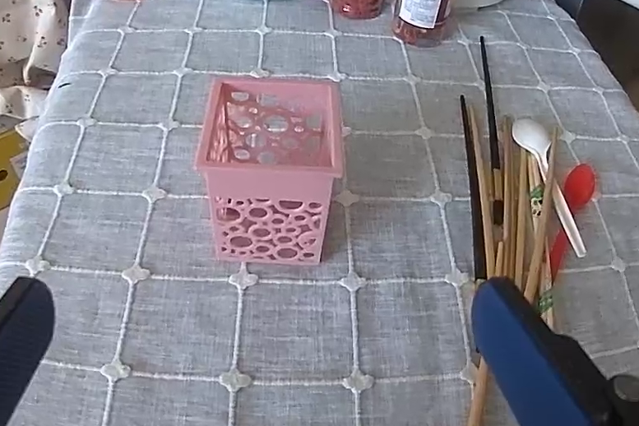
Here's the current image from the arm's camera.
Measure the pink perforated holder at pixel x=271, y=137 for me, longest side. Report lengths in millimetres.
117 millimetres
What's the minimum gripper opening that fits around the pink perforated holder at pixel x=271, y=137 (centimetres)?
7.5 centimetres
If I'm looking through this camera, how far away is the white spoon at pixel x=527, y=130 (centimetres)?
40.1 centimetres
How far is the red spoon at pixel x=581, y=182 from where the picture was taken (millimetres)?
359 millimetres
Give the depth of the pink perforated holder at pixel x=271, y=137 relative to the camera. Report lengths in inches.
13.2 inches
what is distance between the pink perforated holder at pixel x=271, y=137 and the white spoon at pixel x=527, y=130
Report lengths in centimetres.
23.7 centimetres
